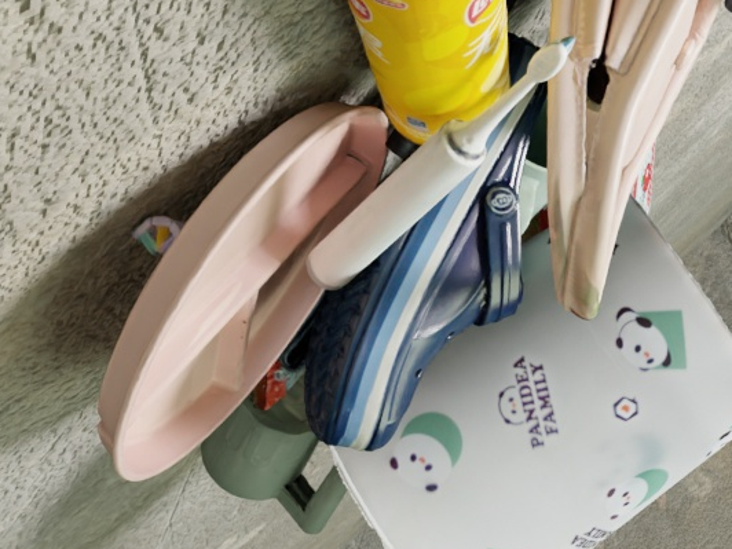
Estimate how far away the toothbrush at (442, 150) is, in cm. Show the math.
Edges: (310, 277), (574, 42)
True size across the view ≈ 17.1 cm
Size in pixels = √((574 - 310)² + (277 - 42)²) = 353 px
Focal length ≈ 1260 px
Distance = focal length × true size / size in pixels = 1260 × 17.1 / 353 = 61.0 cm
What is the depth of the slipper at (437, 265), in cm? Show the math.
Edges: (544, 87), (319, 438)
True size across the view ≈ 23.9 cm
Size in pixels = √((544 - 319)² + (438 - 87)²) = 417 px
Distance = focal length × true size / size in pixels = 1260 × 23.9 / 417 = 72.2 cm
